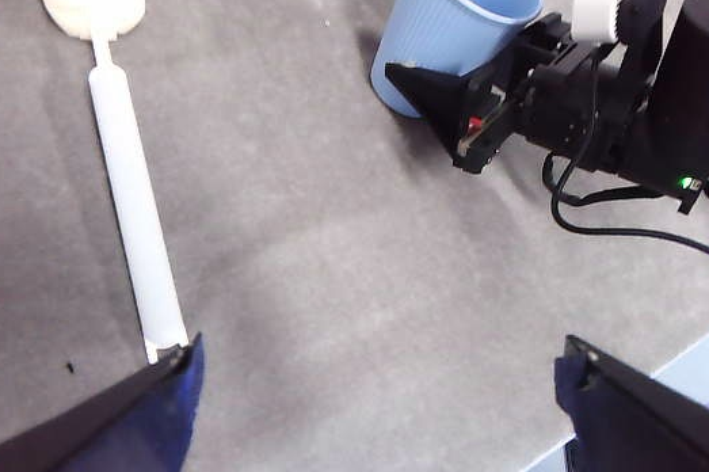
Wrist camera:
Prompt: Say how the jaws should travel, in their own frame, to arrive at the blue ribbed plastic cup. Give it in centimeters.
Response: 3.4 cm right, 6.9 cm up, 25.1 cm forward.

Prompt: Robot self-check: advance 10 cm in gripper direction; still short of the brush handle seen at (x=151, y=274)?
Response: Yes.

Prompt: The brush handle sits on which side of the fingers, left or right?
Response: Left.

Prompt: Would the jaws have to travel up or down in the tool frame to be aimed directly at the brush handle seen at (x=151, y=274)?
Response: Down.

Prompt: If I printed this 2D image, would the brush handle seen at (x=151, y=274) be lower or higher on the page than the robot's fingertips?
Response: Higher.

